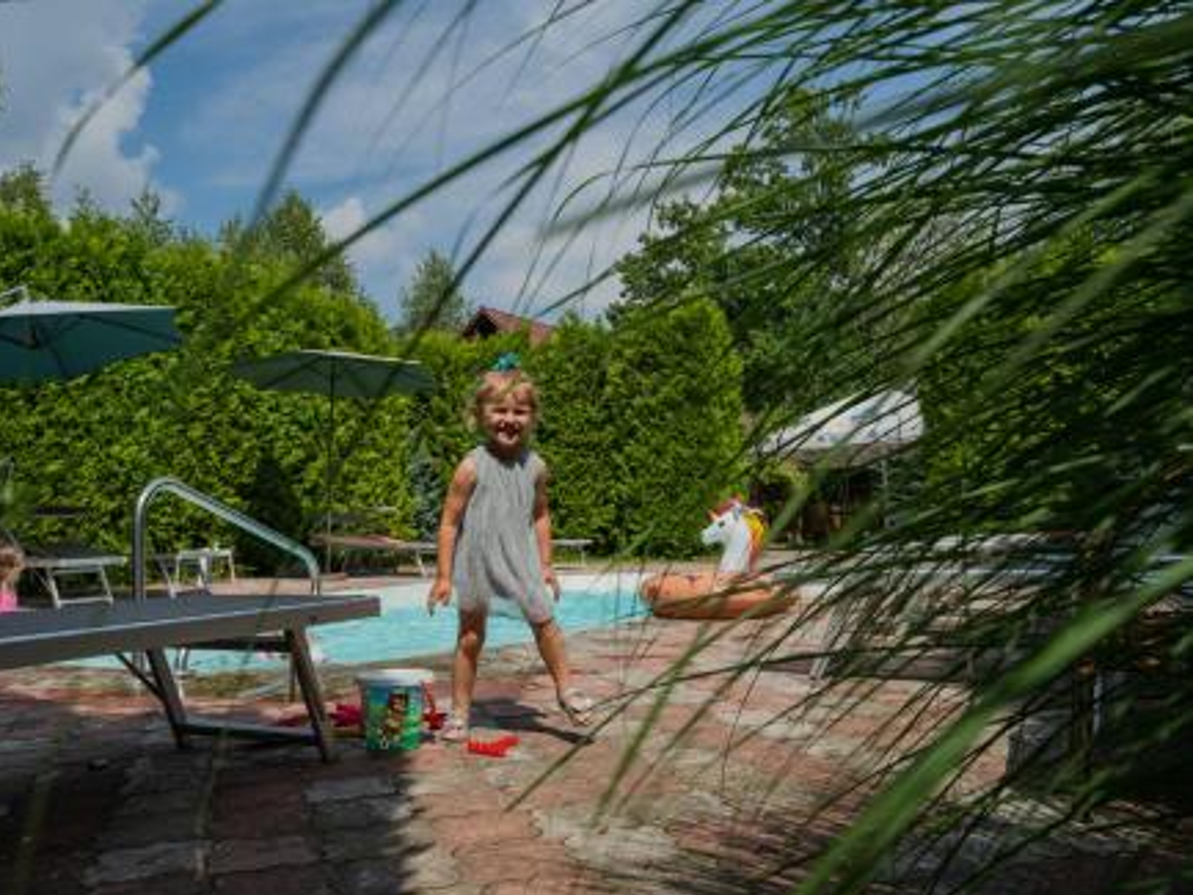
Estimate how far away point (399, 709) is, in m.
3.65
